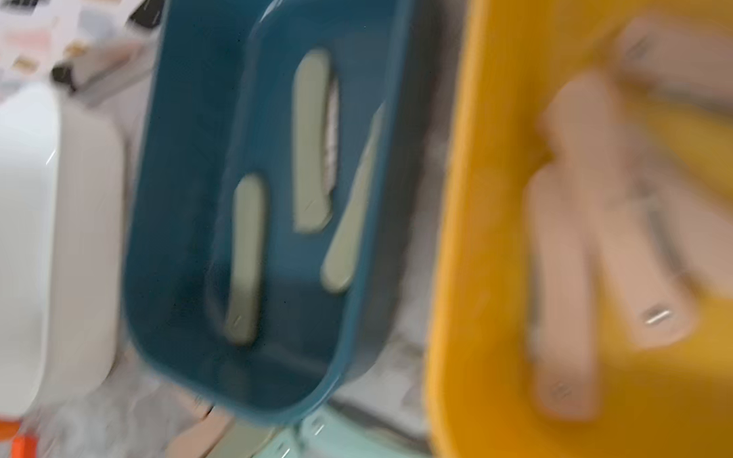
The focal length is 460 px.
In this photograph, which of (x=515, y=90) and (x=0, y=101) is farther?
(x=0, y=101)

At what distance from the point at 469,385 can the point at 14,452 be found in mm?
454

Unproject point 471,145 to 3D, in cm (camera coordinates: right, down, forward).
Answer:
(3.6, -2.7, 16.9)

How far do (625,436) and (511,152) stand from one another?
0.113m

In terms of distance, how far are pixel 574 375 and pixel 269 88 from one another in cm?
23.3

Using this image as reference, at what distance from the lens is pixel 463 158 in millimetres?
168

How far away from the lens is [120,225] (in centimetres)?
35.4

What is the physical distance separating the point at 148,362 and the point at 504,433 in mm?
181

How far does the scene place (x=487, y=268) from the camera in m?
0.186

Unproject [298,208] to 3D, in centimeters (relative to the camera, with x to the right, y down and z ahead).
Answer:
(-4.2, -1.1, 26.8)

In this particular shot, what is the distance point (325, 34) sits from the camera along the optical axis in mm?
288

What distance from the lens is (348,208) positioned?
9.91 inches

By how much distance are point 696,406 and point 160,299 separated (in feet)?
0.867

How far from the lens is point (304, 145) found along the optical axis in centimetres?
27.2

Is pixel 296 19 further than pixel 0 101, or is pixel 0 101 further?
pixel 0 101

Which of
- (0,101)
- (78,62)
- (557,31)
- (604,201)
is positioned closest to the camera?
(604,201)

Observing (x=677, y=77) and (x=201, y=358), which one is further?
(x=201, y=358)

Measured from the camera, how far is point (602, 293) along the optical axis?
198 millimetres

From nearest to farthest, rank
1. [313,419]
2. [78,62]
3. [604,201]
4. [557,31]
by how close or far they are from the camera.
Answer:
[604,201] < [557,31] < [313,419] < [78,62]

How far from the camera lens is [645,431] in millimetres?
183

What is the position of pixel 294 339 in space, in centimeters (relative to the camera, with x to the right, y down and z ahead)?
(-4.4, 6.2, 26.5)

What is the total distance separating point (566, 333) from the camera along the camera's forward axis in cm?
19.4

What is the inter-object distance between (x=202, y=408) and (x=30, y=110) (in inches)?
11.78
